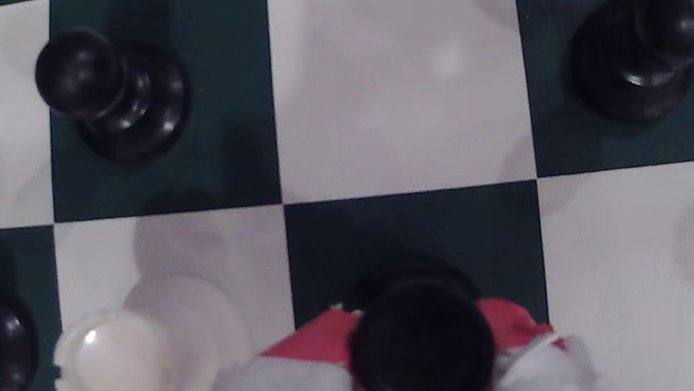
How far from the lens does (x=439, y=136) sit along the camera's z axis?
131 millimetres

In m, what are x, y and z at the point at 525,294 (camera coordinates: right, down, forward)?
(0.026, 0.015, 0.128)

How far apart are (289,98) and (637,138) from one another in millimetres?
52

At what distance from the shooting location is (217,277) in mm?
132

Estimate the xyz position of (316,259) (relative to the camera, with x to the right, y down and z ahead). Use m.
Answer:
(-0.005, 0.009, 0.131)

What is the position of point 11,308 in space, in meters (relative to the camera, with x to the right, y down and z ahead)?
(-0.053, 0.018, 0.130)

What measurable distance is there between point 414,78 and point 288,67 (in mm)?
19

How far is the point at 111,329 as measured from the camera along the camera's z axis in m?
0.098

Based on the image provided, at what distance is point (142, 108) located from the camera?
0.125 metres

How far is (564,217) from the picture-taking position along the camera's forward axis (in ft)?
0.421

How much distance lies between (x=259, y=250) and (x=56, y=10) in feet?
0.172

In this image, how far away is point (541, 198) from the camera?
5.07 inches

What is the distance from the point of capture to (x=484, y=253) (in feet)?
0.423

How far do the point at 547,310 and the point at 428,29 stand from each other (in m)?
0.045

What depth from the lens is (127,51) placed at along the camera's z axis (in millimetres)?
129

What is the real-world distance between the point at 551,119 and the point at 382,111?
0.082 ft

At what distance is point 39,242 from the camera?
0.442 ft
